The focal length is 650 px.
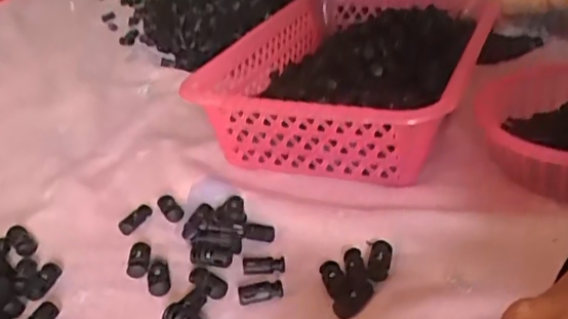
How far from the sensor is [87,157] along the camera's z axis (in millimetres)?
572

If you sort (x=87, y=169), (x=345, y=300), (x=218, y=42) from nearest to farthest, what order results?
1. (x=345, y=300)
2. (x=87, y=169)
3. (x=218, y=42)

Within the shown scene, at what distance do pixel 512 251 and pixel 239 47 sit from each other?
0.313 metres

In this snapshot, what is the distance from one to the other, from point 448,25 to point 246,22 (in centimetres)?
25.6

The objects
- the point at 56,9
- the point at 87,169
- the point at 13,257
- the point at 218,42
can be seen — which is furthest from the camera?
the point at 56,9

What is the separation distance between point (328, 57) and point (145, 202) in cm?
21.7

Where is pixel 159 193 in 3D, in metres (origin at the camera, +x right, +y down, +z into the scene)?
(-0.097, 0.027, 0.512)

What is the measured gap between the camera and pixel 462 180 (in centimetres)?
48.1

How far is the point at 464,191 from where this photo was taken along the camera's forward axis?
467 millimetres

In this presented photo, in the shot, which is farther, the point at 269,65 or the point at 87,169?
the point at 269,65

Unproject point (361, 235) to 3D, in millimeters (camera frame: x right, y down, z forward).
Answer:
(52, 51, 431)

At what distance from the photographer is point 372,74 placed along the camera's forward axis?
56.4 cm

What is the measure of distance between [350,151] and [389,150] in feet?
0.101

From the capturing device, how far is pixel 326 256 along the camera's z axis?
0.432 meters

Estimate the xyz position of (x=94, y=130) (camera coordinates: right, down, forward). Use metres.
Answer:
(-0.174, -0.026, 0.611)

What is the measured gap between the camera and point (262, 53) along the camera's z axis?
24.18 inches

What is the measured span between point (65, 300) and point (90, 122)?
0.241 metres

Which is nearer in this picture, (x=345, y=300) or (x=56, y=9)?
(x=345, y=300)

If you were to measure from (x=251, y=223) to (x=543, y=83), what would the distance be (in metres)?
0.274

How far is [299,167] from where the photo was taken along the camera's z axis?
0.508 metres

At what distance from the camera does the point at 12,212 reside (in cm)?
51.5

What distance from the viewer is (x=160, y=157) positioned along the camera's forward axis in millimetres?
572
